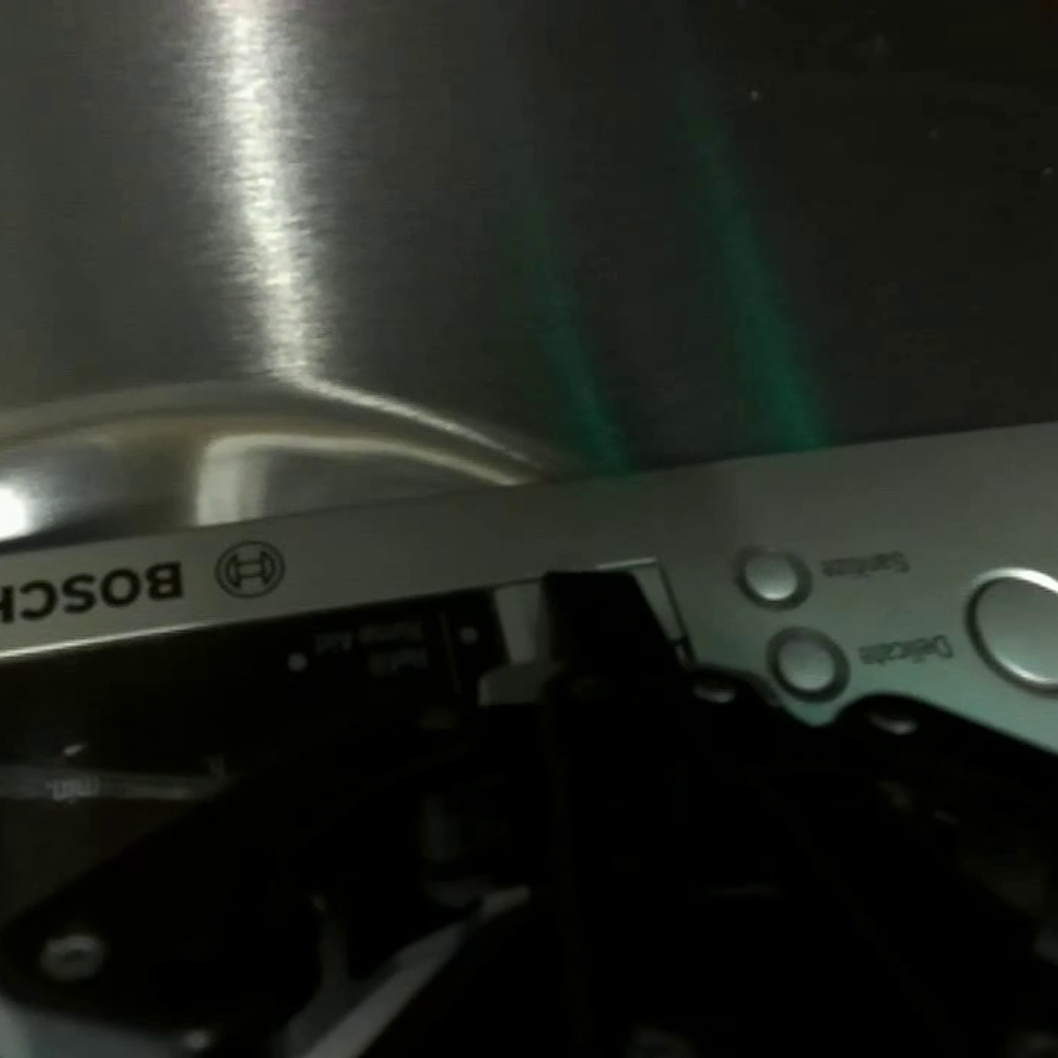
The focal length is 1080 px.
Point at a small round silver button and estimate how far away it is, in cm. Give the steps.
Location: (803, 656)
Endpoints: (770, 664), (845, 664)
Size in the image = 845 − 770 = 75 px
Actual size ≈ 1.2 cm
Distance from the camera = focal length × actual size / size in the image = 1080 × 1.2 / 75 = 17.3 cm
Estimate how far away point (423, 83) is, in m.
0.306
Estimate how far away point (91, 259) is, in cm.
25.9
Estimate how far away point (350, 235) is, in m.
0.265
